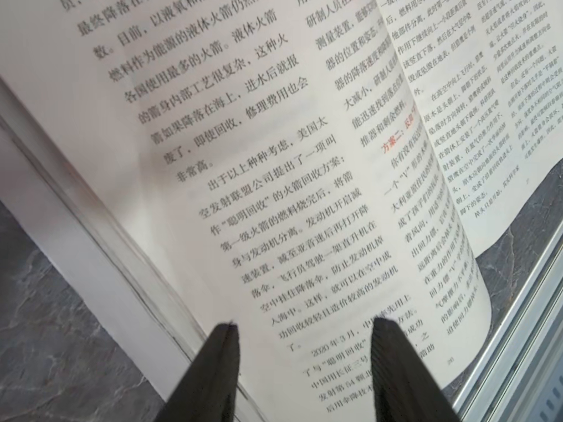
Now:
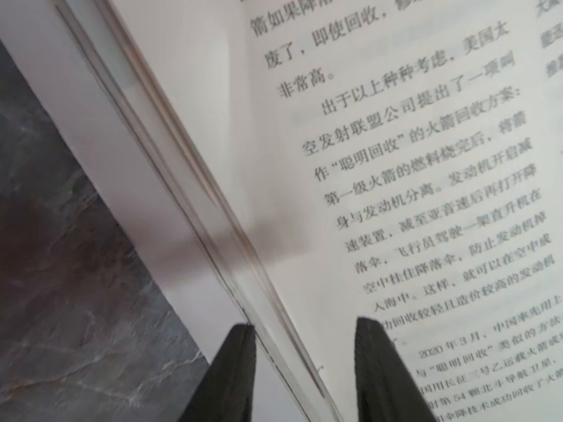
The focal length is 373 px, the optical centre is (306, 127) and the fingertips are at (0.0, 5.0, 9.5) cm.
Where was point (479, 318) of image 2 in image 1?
[350, 319]
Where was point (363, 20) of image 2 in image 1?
[227, 127]
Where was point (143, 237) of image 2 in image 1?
[89, 292]
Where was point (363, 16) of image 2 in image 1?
[226, 125]
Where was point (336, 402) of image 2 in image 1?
[256, 402]
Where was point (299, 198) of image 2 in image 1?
[202, 249]
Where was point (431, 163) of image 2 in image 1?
[292, 213]
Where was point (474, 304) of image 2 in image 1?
[344, 310]
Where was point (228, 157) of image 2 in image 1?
[146, 226]
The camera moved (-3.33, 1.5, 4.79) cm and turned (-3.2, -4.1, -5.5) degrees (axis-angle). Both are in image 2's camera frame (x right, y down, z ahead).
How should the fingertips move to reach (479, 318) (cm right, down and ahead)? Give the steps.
Match in image 1: (350, 319)
Lens distortion: small
Corrected for the turn = (350, 319) rotated by (3.2, 4.1, 5.5) degrees = (358, 299)
Disparity in x = 358 - 479 = -121 px
Pixels from centre = 358 - 306 = 52 px
Depth = (focal length × move right - pixels from centre × move ahead) / disparity = (373 × (-3.33) - 52 × 4.79) / (-121) = (-1242.09 - 249.08) / (-121) = -1491.17 / (-121) = 12.3 cm
Right of the camera ≈ 5.7 cm
Down from the camera ≈ 5.9 cm
From the fingertips = (right, down, depth) - fingertips = (5.7, 5.9, 12.3) - (0.0, 5.0, 9.5) = (5.7, 0.9, 2.8) cm
If I closed now, would that point be between the fingertips? no
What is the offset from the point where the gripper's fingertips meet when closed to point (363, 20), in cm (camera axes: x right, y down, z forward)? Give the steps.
Match in image 1: (227, 127)
Lens distortion: small
Corrected for the turn = (227, 127) rotated by (3.2, 4.1, 5.5) degrees = (256, 100)
Disparity in x = 256 - 363 = -107 px
Pixels from centre = 256 - 306 = -50 px
Depth = (focal length × move right - pixels from centre × move ahead) / disparity = (373 × (-3.33) - (-50) × 4.79) / (-107) = (-1242.09 - (-239.5)) / (-107) = -1002.59 / (-107) = 9.4 cm
Right of the camera ≈ 1.4 cm
Down from the camera ≈ -2.5 cm
From the fingertips = (right, down, depth) - fingertips = (1.4, -2.5, 9.4) - (0.0, 5.0, 9.5) = (1.4, -7.5, -0.1) cm
If I closed now, would that point be between the fingertips? no
